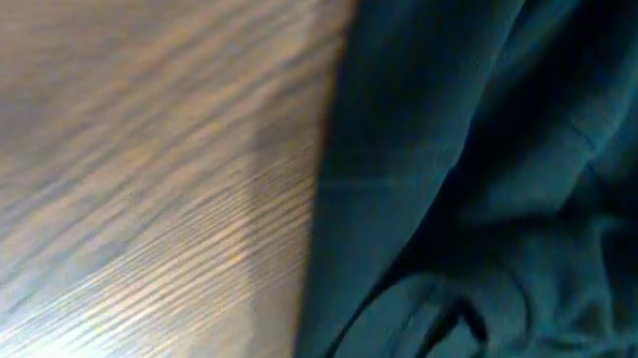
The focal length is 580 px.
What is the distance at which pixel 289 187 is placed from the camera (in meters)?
0.157

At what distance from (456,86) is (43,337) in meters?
0.124

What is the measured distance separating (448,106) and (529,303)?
0.188 feet

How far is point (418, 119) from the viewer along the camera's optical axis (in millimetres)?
140

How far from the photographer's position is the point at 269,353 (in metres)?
0.172

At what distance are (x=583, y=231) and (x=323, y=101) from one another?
0.082 m

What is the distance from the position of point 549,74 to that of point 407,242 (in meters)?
0.057

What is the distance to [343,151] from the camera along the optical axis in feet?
0.491

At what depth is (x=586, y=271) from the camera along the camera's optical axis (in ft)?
0.514

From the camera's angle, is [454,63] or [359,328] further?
[359,328]

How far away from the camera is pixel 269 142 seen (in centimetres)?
15.2

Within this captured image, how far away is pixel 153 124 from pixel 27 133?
2.8 centimetres

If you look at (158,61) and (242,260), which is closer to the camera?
(158,61)

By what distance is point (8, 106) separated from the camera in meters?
0.136

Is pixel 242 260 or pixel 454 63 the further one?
pixel 242 260

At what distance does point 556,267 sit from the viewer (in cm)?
15.4

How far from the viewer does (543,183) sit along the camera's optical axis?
0.504ft

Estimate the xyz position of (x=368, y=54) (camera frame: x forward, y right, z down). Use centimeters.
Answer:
(14.5, 1.2, -3.0)

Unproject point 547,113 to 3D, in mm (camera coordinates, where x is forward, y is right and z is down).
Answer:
(150, 59, -17)

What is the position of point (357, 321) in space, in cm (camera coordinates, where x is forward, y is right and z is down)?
(15.7, 1.1, 3.9)
